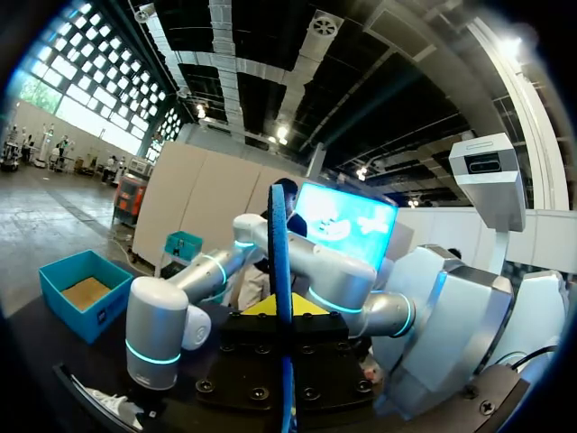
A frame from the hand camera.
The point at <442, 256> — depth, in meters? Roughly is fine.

0.35

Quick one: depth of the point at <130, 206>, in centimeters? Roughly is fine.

314

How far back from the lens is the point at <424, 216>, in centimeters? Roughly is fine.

257

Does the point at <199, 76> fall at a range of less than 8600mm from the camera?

yes

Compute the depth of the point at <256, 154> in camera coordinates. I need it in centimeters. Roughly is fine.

699

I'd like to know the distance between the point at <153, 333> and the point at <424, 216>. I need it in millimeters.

3435

